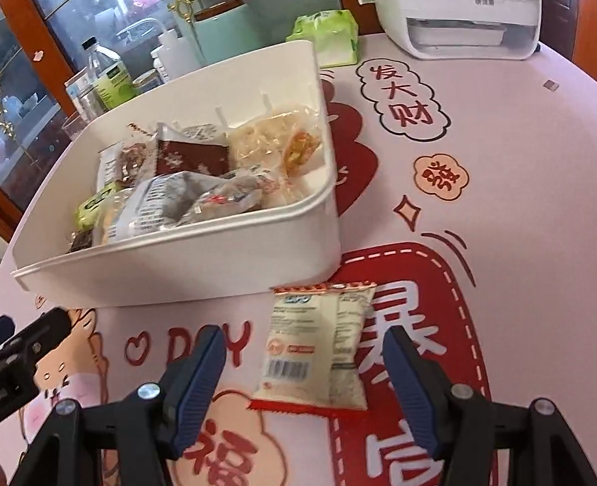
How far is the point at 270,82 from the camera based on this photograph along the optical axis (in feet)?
1.007

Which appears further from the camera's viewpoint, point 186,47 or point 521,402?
point 186,47

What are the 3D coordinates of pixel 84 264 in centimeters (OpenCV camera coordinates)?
(-14.3, 1.4, 16.8)

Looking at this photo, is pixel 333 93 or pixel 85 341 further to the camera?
pixel 333 93

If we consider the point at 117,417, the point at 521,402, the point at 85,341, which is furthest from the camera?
the point at 85,341

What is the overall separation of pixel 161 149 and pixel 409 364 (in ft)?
0.793

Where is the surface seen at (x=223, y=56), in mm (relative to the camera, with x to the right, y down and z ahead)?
(-126, -312, 431)

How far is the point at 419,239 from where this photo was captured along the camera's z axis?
207 millimetres

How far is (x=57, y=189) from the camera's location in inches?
10.68

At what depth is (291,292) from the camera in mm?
187

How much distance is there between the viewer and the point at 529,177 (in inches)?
8.27

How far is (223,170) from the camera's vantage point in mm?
269

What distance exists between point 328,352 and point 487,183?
0.190 metres

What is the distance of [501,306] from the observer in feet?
0.533

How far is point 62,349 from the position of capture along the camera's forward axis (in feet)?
0.756

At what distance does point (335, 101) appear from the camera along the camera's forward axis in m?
0.339

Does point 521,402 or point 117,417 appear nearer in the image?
point 117,417

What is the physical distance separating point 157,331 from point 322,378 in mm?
141

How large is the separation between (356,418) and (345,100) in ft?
1.079

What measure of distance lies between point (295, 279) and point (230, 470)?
131mm

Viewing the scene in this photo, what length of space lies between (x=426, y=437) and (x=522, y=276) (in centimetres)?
16.1

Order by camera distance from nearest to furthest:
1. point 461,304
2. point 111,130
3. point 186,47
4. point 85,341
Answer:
point 461,304
point 85,341
point 111,130
point 186,47

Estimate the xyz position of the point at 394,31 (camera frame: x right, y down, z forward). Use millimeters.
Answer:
(144, -324, 367)
